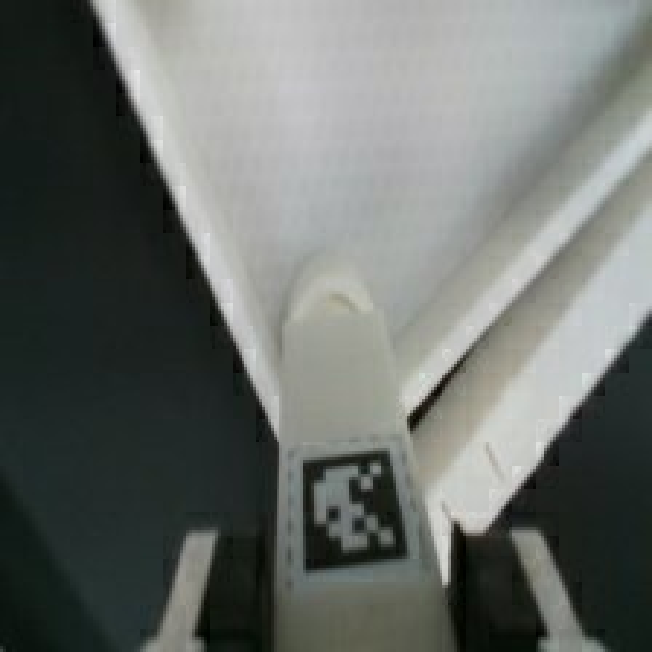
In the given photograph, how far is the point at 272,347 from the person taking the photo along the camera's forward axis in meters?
0.171

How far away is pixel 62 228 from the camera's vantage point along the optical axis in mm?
172

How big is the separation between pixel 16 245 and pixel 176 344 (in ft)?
0.200

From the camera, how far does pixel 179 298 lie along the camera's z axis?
0.585ft

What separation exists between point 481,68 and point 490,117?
11 mm

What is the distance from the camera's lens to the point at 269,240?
0.571ft

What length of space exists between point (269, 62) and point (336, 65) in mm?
24

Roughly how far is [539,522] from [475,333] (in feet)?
0.226

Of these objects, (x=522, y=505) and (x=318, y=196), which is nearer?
(x=318, y=196)

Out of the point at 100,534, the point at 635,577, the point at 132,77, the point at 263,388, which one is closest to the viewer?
the point at 132,77

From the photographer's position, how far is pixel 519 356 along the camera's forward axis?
0.163 metres

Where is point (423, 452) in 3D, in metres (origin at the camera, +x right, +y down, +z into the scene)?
(0.036, 0.029, 0.179)

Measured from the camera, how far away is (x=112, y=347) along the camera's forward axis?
17.9 centimetres

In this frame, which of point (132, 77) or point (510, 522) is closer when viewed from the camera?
point (132, 77)

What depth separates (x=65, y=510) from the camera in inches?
7.39

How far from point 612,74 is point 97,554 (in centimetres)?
23.1

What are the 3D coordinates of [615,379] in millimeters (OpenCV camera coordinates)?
(121, 14, 196)

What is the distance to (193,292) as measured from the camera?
178mm

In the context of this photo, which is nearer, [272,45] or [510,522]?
[272,45]

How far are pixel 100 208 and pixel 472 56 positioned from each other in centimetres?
14.2

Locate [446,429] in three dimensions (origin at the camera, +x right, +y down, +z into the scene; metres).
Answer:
(0.043, 0.023, 0.171)

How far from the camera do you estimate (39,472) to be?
18.5cm

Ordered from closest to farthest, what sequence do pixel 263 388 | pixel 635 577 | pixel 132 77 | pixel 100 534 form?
pixel 132 77, pixel 263 388, pixel 100 534, pixel 635 577
